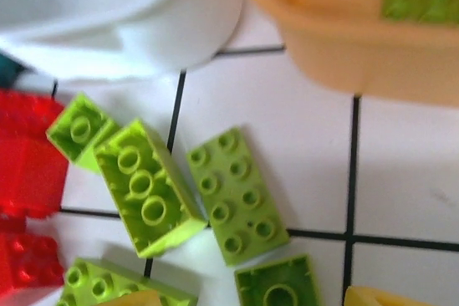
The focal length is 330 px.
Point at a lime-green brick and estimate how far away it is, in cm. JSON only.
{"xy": [154, 198], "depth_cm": 15.7}
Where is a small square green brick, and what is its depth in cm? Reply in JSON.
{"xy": [278, 292], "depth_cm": 13.9}
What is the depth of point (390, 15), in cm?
15.8
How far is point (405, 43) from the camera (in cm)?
9.7
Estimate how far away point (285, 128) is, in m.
0.17
